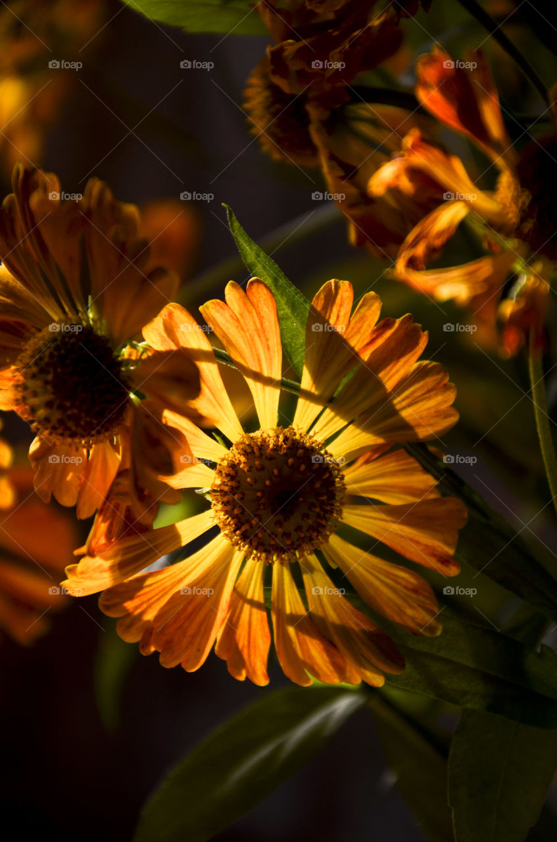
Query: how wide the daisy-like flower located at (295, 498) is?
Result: Roughly 5.2 cm.
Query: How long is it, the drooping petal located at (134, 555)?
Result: Roughly 2.1 cm.
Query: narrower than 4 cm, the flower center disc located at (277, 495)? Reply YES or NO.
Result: YES.
